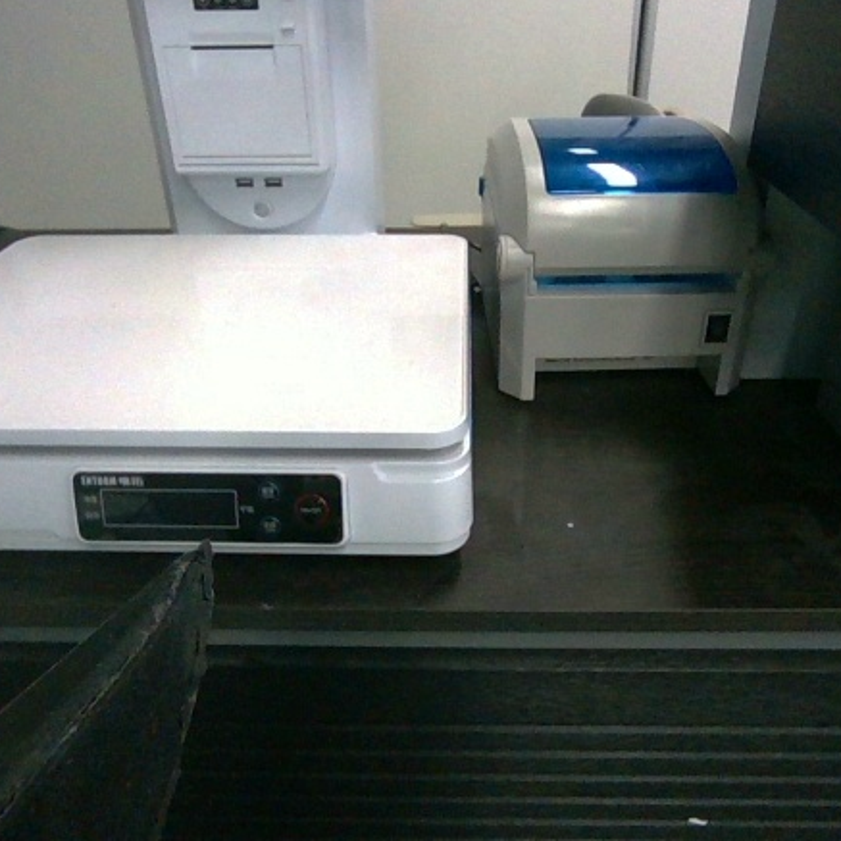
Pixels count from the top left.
Q: How far do the fingertips need to slide left or right to match up with the blue-topped printer?
A: 0.088 m to the right
Q: How far is the blue-topped printer from me, looking through this camera?
A: approximately 0.491 m
